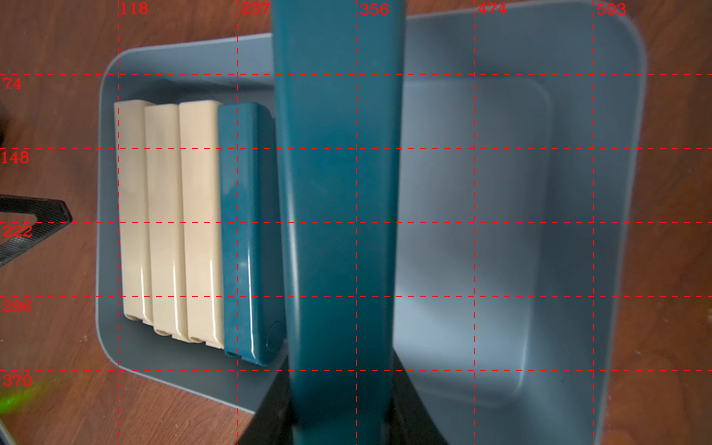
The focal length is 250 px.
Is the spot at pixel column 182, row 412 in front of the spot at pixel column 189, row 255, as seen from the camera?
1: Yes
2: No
2
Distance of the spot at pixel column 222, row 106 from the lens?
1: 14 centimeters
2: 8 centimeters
1
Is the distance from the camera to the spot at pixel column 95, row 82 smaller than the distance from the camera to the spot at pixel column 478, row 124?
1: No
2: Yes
1
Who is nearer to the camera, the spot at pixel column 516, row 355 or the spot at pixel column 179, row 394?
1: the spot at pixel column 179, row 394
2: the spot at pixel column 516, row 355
2
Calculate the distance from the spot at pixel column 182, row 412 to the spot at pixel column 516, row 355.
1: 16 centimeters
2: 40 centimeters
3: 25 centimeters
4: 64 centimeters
3
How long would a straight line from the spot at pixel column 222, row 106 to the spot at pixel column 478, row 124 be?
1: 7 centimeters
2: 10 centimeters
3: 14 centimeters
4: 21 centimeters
3
